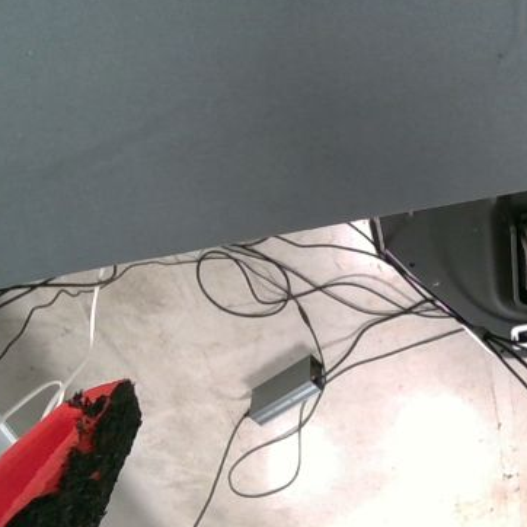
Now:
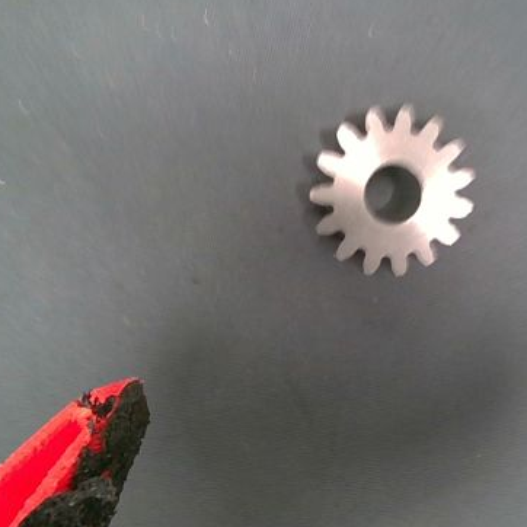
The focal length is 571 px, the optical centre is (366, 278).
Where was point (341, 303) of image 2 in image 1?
out of view
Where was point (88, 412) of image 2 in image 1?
on the gripper
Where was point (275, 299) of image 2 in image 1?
out of view
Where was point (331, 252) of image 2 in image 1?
out of view
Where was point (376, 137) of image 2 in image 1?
out of view
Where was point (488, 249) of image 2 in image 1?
out of view
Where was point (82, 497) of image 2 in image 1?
on the gripper
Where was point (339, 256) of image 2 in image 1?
out of view
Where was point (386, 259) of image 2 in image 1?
out of view
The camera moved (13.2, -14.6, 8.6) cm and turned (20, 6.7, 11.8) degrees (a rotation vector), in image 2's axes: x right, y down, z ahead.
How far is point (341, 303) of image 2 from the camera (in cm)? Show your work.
Same point in image 1: out of view, so can't triangulate
Depth by eye ≈ 17.9 cm
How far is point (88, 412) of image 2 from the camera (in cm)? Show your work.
Same point in image 1: it moves with the camera, so can't triangulate
Depth by eye ≈ 8.3 cm
